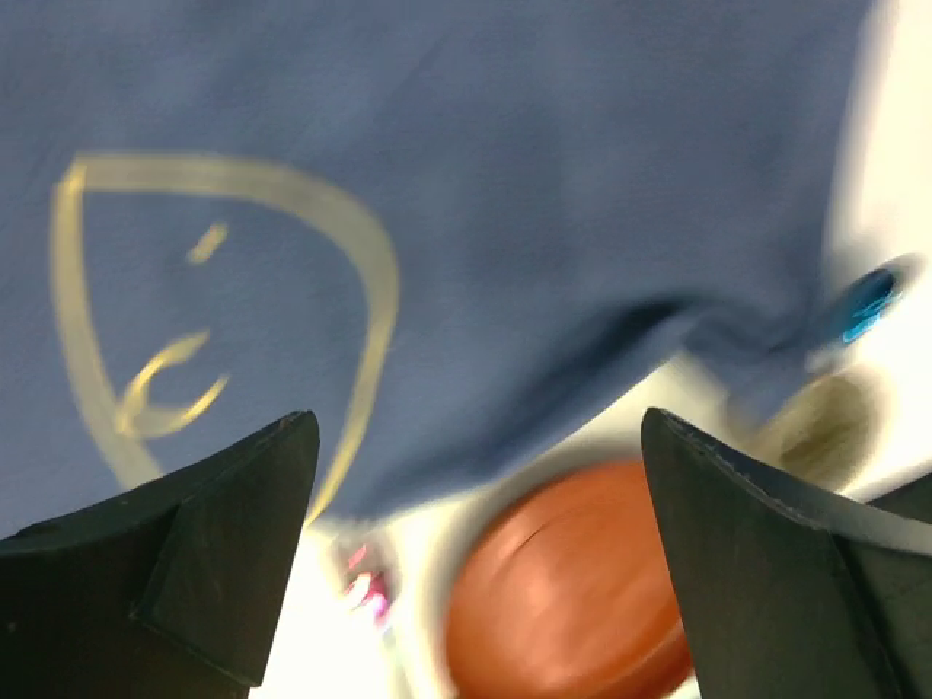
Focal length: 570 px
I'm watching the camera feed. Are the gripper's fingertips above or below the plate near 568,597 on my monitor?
above

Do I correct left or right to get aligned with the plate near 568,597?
right

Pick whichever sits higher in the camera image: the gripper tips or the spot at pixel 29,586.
the gripper tips

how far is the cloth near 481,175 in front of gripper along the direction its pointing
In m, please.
0.110 m

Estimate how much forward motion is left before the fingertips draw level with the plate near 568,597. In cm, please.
1.3 cm

